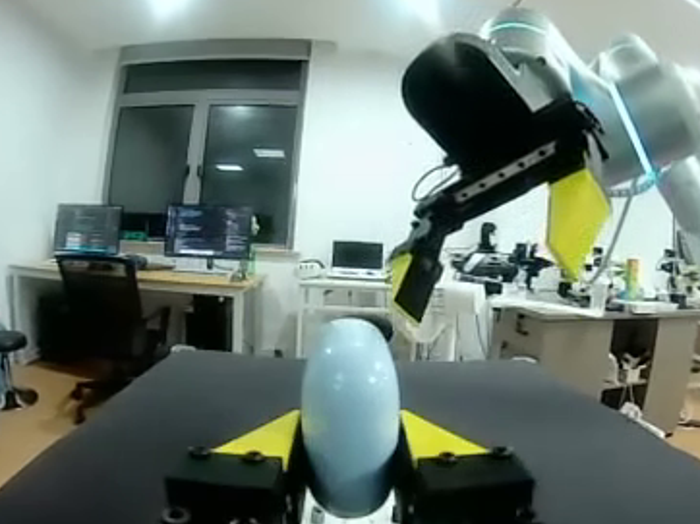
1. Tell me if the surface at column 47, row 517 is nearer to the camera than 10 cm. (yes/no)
no
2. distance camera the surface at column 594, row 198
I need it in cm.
~14.0 cm
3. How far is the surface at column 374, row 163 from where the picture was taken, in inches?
~110.7 in
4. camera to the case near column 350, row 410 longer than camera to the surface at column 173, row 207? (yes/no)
no
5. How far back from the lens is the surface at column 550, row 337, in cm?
~146.3 cm
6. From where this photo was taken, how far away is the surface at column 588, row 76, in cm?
~31.0 cm
